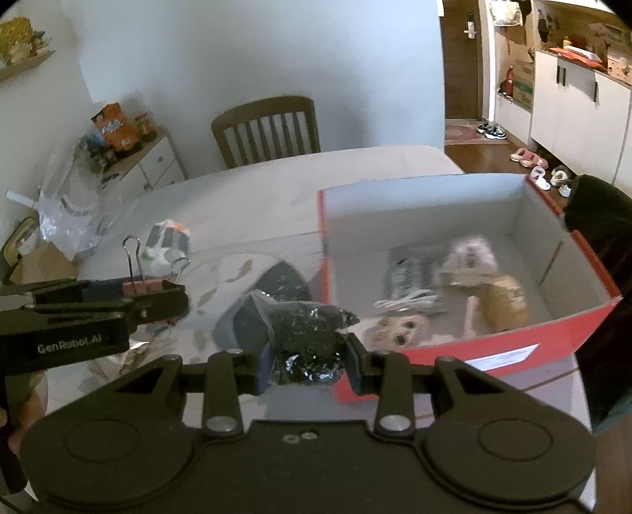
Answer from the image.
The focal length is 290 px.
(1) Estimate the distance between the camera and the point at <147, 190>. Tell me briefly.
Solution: 40.6 in from the camera.
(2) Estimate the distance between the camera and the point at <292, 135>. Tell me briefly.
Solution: 47.8 in from the camera.
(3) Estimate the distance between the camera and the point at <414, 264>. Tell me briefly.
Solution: 13.5 in from the camera.
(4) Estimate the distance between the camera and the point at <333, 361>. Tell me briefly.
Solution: 5.1 in from the camera.
